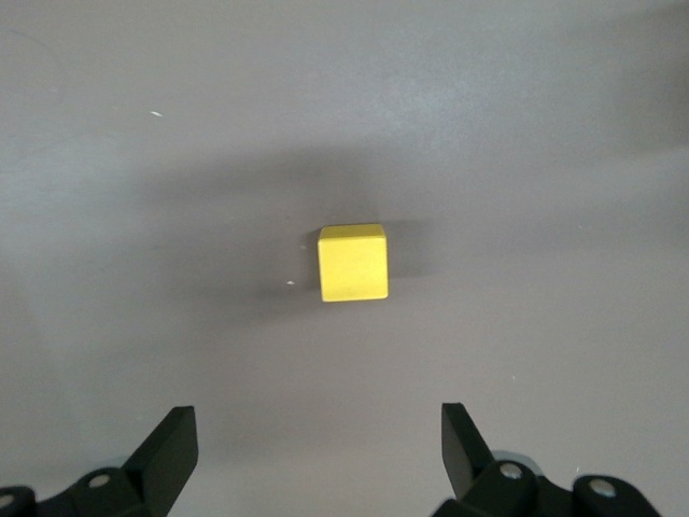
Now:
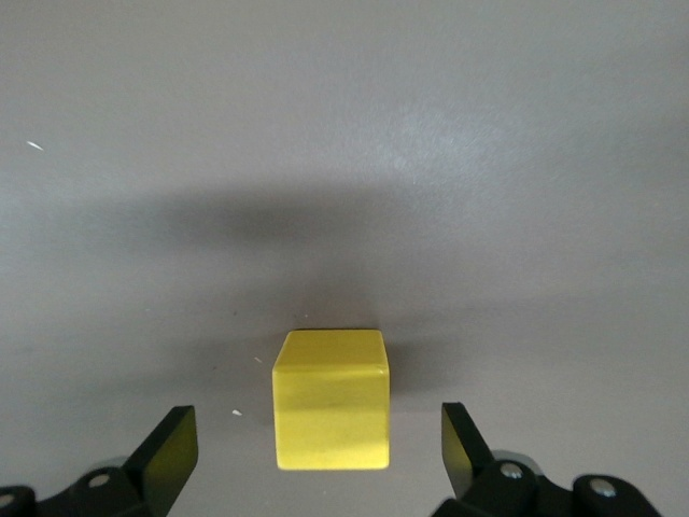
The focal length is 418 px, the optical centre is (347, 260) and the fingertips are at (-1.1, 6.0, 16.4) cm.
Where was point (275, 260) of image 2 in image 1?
[311, 182]
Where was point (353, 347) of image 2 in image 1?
[364, 230]
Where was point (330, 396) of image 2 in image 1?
[352, 255]
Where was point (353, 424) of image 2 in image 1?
[366, 271]
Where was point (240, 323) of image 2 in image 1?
[291, 225]
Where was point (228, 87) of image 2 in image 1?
[279, 70]
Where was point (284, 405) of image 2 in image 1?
[325, 261]
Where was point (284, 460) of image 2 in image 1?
[327, 295]
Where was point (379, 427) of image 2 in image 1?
[382, 271]
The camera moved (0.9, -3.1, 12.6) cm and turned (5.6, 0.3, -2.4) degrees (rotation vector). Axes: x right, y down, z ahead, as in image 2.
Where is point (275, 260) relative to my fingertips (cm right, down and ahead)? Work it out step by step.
Match in image 1: (311, 182)
Lens distortion: small
With the camera's turn undone = (311, 182) rotated by (-5.6, -0.3, 2.4) degrees = (312, 222)
Parallax in y = 222 - 260 = -38 px
Pixels from centre = 222 - 260 = -38 px
Depth = (focal length · move down - pixels from centre · move ahead) / parallax = (418 · (-3.1) - (-38) · 12.6) / (-38) = (-1295.8 - (-478.8)) / (-38) = -817 / (-38) = 21.5 cm
Right of the camera = (x - centre x) · depth / focal length = (275 - 347) · 21.5 / 418 = -3.7 cm
Down from the camera = (y - centre y) · depth / focal length = (260 - 260) · 21.5 / 418 = 0.0 cm
From the fingertips = (right, down, depth) - fingertips = (-3.7, 0.0, 21.5) - (-1.1, 6.0, 16.4) = (-2.6, -6.0, 5.1) cm
Between the fingers? no
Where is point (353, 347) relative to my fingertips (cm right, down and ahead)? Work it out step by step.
Match in image 1: (364, 230)
Lens distortion: small
With the camera's turn undone = (364, 230) rotated by (-5.6, -0.3, 2.4) degrees = (362, 272)
Parallax in y = 272 - 347 = -75 px
Pixels from centre = 272 - 260 = 12 px
Depth = (focal length · move down - pixels from centre · move ahead) / parallax = (418 · (-3.1) - 12 · 12.6) / (-75) = (-1295.8 - 151.2) / (-75) = -1447 / (-75) = 19.3 cm
Right of the camera = (x - centre x) · depth / focal length = (353 - 347) · 19.3 / 418 = 0.3 cm
Down from the camera = (y - centre y) · depth / focal length = (347 - 260) · 19.3 / 418 = 4.0 cm
From the fingertips = (right, down, depth) - fingertips = (0.3, 4.0, 19.3) - (-1.1, 6.0, 16.4) = (1.4, -2.0, 2.9) cm
Between the fingers? no
